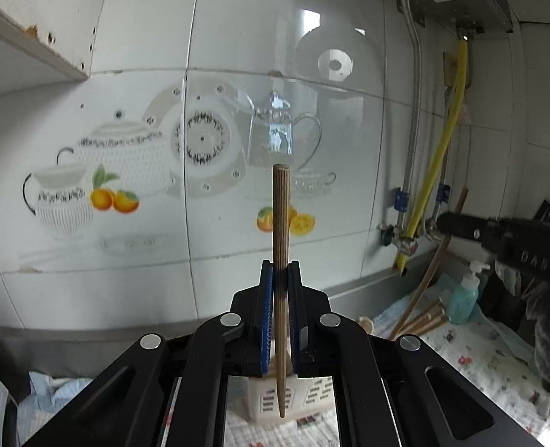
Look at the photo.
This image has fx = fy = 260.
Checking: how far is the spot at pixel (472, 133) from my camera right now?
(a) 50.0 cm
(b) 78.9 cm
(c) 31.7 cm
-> a
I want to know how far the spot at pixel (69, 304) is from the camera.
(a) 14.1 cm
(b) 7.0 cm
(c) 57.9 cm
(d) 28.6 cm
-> d
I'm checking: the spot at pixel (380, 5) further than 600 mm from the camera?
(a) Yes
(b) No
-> b
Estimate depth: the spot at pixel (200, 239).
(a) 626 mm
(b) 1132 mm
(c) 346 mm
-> c
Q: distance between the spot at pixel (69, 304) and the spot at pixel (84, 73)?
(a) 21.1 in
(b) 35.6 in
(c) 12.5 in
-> c
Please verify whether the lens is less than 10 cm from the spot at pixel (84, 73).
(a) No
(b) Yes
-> a
